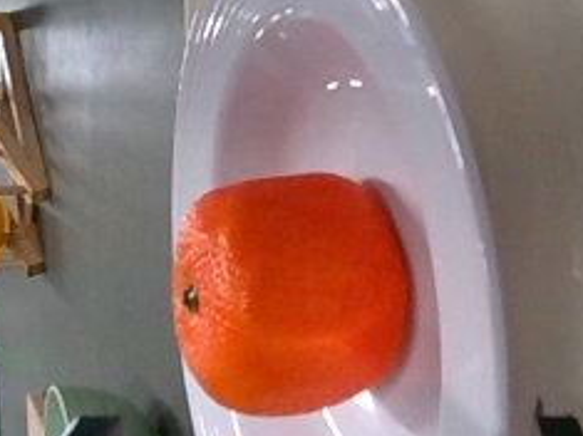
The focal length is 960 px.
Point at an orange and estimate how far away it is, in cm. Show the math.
Pixel: (291, 296)
Opposite edges: (286, 177), (298, 414)
Size in the image = √((298 − 286)² + (414 − 177)²) = 237 px
Real size ≈ 6.5 cm
Distance = focal length × real size ÷ size in the image = 960 × 6.5 ÷ 237 = 26.3 cm
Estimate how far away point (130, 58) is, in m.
0.586
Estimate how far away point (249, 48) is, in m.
0.307
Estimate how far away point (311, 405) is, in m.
0.263
